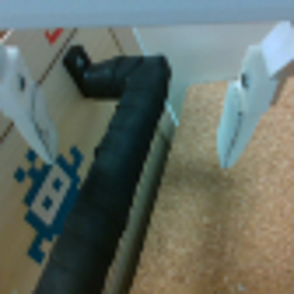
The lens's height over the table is 29 cm.
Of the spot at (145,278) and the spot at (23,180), the spot at (145,278) is lower.
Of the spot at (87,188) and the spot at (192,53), the spot at (87,188) is higher.
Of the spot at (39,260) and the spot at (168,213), the spot at (39,260) is higher.
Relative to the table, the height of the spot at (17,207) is 14 cm.
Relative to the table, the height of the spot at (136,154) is 15 cm.
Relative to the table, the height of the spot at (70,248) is 16 cm.
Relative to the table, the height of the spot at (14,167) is 16 cm.
